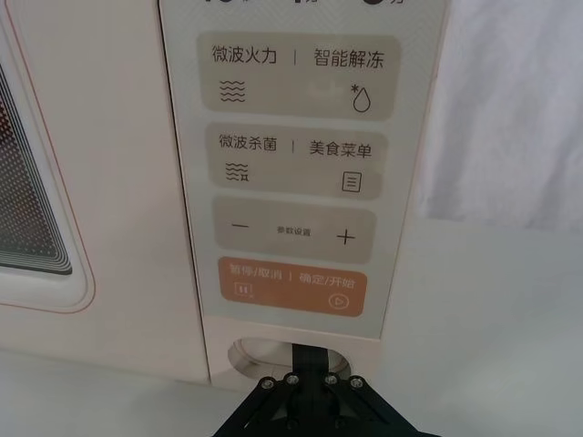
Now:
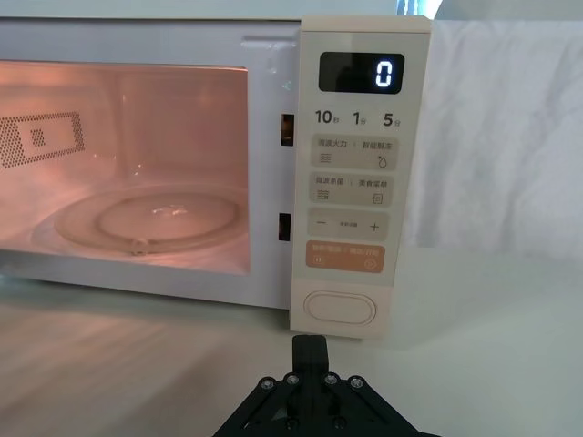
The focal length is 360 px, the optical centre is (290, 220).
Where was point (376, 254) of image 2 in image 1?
[350, 285]
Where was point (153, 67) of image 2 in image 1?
out of view
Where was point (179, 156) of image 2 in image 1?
hidden
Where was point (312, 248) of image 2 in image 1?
[230, 271]
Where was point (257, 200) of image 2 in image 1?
[115, 182]
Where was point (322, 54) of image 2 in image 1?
out of view
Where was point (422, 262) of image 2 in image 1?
[435, 245]
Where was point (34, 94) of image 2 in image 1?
out of view
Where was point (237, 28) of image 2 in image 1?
out of view
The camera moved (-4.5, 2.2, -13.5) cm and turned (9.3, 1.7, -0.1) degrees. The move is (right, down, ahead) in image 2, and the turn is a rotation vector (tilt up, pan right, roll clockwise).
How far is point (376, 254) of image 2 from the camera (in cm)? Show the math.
Same point in image 1: (350, 285)
Lens distortion: small
Without the rotation = (350, 285) rotated by (-9.3, -1.7, 0.1) degrees = (341, 347)
Shift in y = 347 - 254 = 93 px
Pixels from centre = 347 - 220 = 127 px
Depth = (focal length * move down - pixels from centre * move ahead) / shift = (360 * 2.2 - 127 * (-13.5)) / 93 = (792 - (-1714.5)) / 93 = 2506.5 / 93 = 27.0 cm
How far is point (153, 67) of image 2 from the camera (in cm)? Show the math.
Same point in image 1: out of view, so can't triangulate
Depth ~ 24.5 cm
